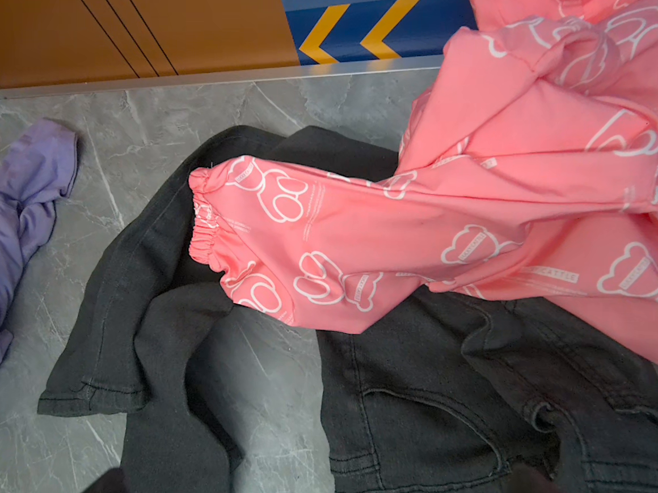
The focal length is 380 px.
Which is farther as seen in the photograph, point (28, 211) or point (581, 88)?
point (28, 211)

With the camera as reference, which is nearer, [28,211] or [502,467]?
[502,467]

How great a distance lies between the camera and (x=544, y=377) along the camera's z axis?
0.241 m

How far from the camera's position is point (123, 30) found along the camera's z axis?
1.805 feet

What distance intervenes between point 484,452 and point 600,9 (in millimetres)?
344

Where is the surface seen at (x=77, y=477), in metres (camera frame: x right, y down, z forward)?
(-0.241, 0.209, 0.349)

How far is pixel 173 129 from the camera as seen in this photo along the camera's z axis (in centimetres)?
52.2

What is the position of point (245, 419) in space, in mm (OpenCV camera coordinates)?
(-77, 148, 339)

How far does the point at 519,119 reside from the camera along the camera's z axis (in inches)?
8.47

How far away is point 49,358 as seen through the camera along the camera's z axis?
0.416m

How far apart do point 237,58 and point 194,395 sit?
43.4 cm

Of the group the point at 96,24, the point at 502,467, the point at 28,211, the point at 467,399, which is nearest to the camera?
the point at 502,467

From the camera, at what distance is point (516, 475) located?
3.55 inches

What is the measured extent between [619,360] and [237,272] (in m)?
0.275

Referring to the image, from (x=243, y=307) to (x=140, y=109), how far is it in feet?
1.137

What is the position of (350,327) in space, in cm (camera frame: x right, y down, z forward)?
(1.5, 5.6, 27.5)

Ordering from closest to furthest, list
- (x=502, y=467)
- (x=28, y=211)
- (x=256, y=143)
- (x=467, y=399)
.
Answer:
(x=502, y=467)
(x=467, y=399)
(x=256, y=143)
(x=28, y=211)

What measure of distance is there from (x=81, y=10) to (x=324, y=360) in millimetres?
561

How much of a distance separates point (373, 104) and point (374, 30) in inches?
3.83

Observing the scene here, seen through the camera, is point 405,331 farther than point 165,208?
No

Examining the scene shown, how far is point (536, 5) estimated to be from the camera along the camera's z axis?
13.61 inches

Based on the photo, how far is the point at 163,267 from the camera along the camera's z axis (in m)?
0.376

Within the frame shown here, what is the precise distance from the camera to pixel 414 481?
10.20 inches
